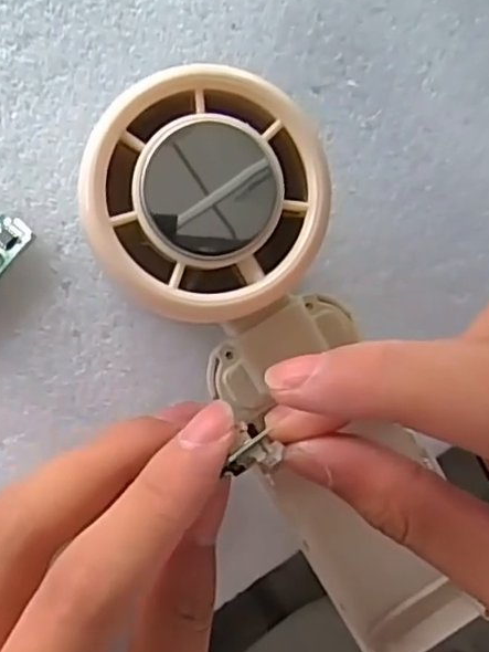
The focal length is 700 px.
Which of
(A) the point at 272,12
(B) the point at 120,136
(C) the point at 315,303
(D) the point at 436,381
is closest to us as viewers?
(D) the point at 436,381

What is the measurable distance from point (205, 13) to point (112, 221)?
0.294 ft

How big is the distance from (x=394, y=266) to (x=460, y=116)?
0.164 ft

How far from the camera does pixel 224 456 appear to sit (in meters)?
0.151

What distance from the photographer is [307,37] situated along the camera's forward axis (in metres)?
0.209

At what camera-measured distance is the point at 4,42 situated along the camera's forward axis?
0.197 meters

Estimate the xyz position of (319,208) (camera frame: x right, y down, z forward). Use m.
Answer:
(0.016, -0.026, 0.156)

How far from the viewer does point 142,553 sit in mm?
138

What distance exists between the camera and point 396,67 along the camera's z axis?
0.214m

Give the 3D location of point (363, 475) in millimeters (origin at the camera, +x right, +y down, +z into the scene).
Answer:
(26, 33, 158)

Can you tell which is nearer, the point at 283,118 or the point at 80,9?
the point at 283,118

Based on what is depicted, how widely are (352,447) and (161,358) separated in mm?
68

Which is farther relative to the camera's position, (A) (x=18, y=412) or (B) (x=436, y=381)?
(A) (x=18, y=412)

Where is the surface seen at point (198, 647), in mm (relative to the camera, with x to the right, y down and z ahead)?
(-11, 74, 161)

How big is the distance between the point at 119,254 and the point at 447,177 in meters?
0.114

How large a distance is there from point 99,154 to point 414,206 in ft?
0.345

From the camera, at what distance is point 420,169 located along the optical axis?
0.215 meters

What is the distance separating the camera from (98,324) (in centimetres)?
20.1

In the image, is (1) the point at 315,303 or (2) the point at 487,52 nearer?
(1) the point at 315,303

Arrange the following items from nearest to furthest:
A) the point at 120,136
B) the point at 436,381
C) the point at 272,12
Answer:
the point at 436,381 < the point at 120,136 < the point at 272,12

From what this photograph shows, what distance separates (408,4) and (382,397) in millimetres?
144

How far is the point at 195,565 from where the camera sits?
0.161m

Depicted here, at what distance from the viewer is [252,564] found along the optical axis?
0.692 ft
